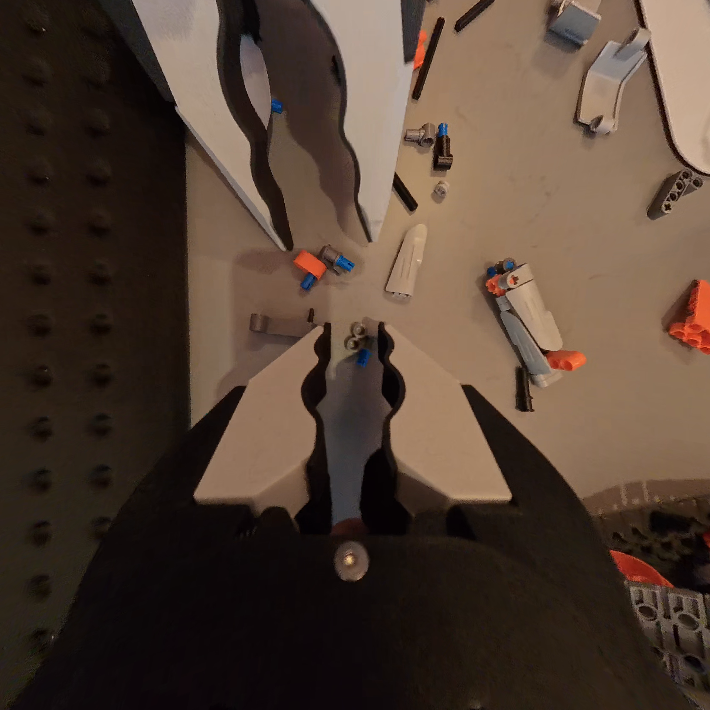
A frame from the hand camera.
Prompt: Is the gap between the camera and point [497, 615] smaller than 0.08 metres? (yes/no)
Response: Yes.

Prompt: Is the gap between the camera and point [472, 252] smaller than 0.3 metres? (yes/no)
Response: Yes.

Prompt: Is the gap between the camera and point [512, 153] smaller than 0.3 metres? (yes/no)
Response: Yes.

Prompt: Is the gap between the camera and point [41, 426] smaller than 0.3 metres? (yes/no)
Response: Yes.

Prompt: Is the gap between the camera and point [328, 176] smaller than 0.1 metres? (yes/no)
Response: No.

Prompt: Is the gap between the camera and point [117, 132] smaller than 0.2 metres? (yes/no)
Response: Yes.

